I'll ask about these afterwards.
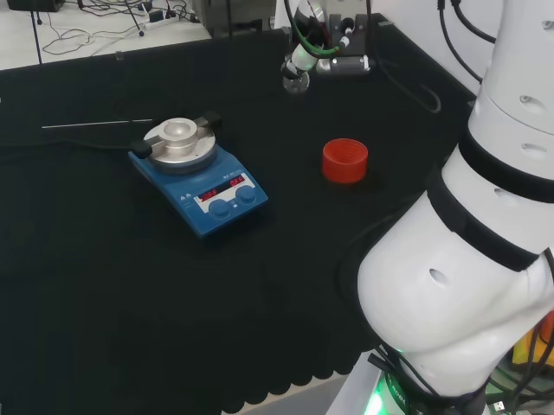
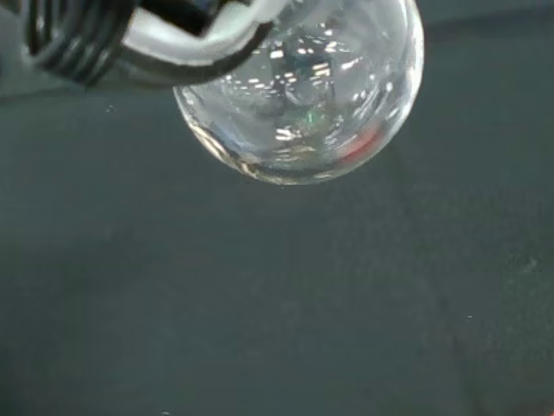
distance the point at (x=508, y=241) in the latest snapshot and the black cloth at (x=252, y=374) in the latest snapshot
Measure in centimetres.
14.8 cm.
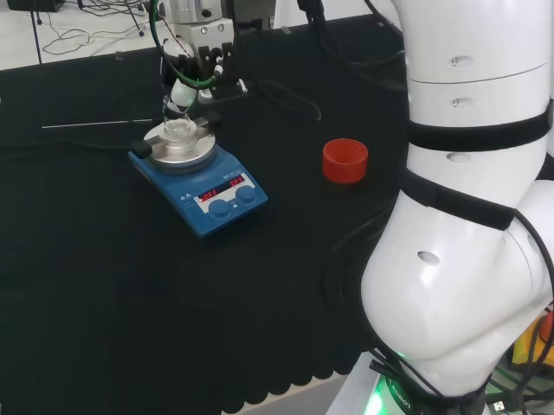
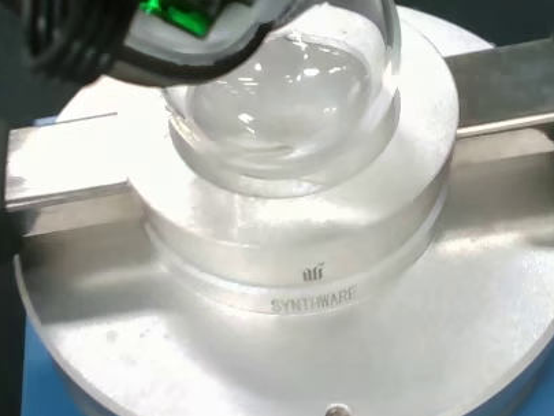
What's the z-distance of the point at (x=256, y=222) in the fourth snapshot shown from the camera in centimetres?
17.7 cm.
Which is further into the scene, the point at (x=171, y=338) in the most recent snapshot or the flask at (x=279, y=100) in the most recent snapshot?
The point at (x=171, y=338) in the most recent snapshot.
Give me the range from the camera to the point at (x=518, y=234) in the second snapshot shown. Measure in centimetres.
42.9 cm.
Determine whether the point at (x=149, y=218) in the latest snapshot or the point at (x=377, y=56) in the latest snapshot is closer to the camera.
The point at (x=377, y=56) in the latest snapshot.
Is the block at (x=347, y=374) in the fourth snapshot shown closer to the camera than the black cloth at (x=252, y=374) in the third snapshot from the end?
Yep.
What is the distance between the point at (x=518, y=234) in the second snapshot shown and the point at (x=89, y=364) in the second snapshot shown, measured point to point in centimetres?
22.3 cm.
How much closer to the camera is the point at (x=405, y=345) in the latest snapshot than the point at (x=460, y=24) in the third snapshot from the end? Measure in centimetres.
37.0 cm.
